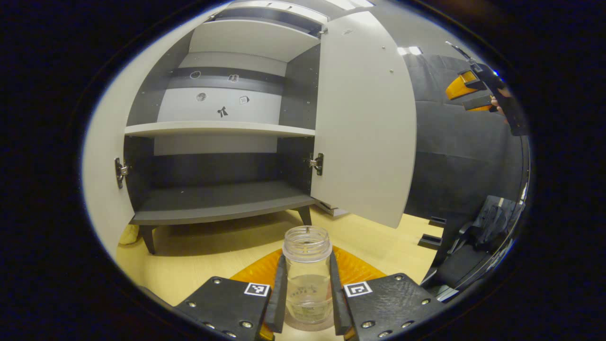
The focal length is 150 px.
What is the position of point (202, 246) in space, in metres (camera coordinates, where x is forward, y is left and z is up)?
(0.287, 0.265, -0.219)

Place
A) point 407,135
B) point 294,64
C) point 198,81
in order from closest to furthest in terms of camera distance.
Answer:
point 407,135
point 198,81
point 294,64

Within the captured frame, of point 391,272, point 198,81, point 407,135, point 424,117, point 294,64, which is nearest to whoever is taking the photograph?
point 407,135

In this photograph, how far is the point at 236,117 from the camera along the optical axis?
50.3 cm

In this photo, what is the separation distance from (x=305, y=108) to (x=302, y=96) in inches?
2.27

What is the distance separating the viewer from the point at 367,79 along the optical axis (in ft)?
0.80

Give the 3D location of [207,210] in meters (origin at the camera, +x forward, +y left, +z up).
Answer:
(0.285, 0.219, -0.094)

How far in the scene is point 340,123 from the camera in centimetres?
32.5

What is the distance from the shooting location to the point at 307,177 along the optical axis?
0.45 metres

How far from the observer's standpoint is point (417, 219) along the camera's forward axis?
1.637 feet

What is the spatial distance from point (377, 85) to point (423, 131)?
82.2 centimetres

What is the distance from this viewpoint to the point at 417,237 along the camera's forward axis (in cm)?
36.3

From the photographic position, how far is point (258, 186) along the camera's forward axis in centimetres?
49.2

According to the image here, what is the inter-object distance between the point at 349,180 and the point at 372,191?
6.1 centimetres

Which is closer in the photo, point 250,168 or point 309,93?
point 309,93

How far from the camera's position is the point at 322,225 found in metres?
0.49

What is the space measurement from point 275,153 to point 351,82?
428mm

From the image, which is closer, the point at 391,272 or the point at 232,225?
the point at 391,272

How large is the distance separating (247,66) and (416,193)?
1.22 m

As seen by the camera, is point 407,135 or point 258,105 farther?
point 258,105

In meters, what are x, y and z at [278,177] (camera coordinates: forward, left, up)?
(0.613, 0.101, -0.017)

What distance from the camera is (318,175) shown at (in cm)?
40.3

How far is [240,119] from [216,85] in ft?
0.66
